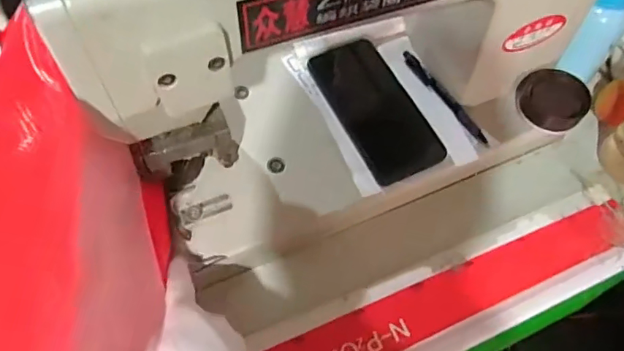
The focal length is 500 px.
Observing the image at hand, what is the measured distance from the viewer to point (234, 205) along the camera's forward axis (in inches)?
18.72

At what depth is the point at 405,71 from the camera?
21.86 inches

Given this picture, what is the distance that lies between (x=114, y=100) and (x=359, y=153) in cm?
24.7

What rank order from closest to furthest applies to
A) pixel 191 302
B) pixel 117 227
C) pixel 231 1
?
1. pixel 231 1
2. pixel 191 302
3. pixel 117 227

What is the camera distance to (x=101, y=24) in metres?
0.28

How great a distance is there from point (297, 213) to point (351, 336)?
4.88 inches

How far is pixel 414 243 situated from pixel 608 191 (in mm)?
232

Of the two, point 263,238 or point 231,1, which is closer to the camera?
point 231,1

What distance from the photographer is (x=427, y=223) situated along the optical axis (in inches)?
20.62

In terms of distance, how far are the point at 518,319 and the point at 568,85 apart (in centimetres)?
24.3

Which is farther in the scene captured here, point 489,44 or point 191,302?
point 489,44

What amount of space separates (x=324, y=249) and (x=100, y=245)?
20.8 centimetres

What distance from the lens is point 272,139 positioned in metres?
0.52

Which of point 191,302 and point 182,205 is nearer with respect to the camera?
point 191,302

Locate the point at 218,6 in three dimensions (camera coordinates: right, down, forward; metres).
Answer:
(-0.056, -0.101, 0.304)

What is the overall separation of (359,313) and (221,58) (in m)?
0.28

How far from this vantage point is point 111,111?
0.34 metres

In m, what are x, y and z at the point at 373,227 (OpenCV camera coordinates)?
(0.063, 0.053, 0.512)

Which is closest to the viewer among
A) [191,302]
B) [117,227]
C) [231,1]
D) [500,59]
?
[231,1]

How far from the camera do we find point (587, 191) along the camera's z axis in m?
0.55

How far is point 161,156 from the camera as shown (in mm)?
414

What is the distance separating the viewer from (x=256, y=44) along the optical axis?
0.34 m

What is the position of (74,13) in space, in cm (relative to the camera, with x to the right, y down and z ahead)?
(-12.9, -8.8, 27.4)
